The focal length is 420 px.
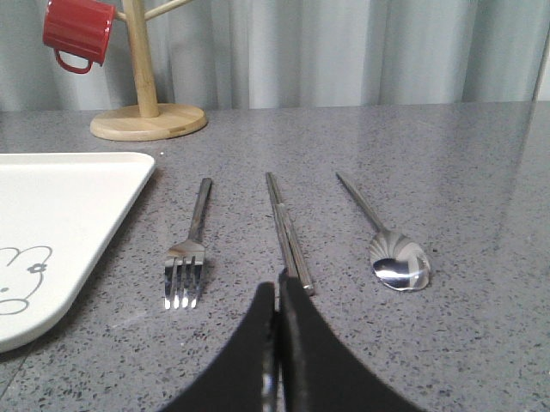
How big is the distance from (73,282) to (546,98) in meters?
0.71

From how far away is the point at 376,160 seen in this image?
447 millimetres

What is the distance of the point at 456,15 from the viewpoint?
0.61m

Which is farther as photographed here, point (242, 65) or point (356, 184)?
point (242, 65)

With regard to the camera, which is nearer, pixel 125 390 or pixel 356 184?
pixel 125 390

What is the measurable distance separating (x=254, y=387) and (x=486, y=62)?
704 mm

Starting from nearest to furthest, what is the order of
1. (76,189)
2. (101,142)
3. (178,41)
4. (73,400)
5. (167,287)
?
(73,400) → (167,287) → (76,189) → (101,142) → (178,41)

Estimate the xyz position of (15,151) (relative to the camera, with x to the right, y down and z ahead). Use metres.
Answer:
(-0.293, -0.051, 0.486)

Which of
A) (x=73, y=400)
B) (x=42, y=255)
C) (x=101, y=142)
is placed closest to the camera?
(x=73, y=400)

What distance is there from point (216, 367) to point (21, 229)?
0.31 m

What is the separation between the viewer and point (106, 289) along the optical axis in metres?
0.26

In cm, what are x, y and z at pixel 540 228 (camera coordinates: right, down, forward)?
(19.9, 2.4, 31.7)

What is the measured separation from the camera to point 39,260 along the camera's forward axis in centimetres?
28.5

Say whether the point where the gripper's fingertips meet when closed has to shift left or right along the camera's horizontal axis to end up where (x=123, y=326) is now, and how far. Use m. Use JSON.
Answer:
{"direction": "left", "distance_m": 0.083}

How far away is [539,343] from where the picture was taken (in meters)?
0.21

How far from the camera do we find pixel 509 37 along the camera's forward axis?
0.63 m

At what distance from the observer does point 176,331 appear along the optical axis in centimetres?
22.6

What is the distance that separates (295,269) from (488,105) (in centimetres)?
52.6

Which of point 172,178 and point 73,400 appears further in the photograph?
point 172,178

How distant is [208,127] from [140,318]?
0.36 metres

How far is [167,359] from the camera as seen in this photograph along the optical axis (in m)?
0.21

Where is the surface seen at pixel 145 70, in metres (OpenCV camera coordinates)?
(-0.161, -0.160, 0.542)

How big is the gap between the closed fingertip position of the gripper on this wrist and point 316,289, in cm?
14.4

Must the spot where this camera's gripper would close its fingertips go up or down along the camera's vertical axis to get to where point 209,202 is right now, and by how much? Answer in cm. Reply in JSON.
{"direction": "up", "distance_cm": 2.6}

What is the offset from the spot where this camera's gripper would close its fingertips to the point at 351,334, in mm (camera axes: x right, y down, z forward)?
(38, 41, 106)

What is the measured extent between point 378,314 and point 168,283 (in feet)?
0.40

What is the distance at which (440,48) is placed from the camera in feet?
2.06
